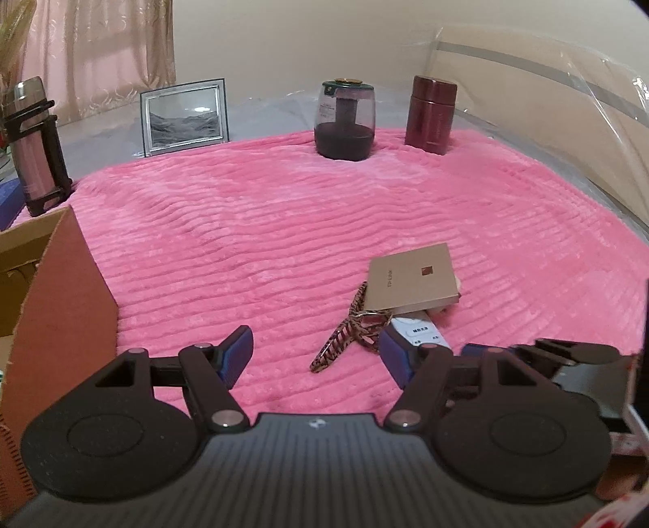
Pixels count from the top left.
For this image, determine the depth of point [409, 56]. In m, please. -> 1.24 metres
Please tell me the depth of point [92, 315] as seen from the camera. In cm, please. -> 20 centimetres
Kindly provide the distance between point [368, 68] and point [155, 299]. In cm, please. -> 140 centimetres
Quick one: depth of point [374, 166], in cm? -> 55 centimetres
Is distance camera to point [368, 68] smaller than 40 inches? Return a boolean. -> false
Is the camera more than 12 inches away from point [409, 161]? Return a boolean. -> true
